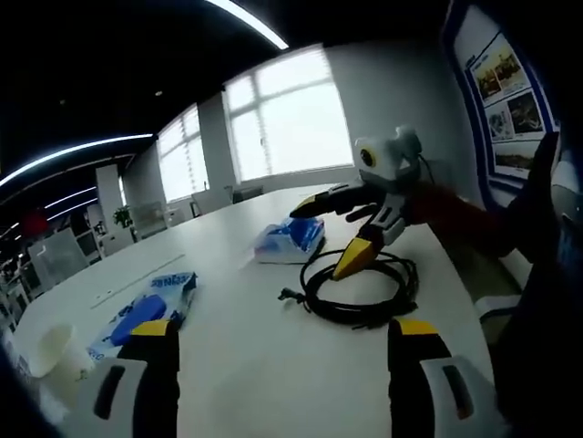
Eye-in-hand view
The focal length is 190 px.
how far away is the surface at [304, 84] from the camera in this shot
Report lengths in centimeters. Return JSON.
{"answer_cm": 200.2}
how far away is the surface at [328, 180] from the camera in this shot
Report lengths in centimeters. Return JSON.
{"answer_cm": 227.8}
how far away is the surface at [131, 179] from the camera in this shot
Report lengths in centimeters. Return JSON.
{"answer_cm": 460.5}
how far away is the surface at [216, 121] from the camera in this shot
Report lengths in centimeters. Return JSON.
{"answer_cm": 266.9}
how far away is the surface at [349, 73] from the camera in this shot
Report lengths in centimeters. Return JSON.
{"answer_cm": 166.4}
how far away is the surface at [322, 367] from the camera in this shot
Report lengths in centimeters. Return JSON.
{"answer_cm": 12.3}
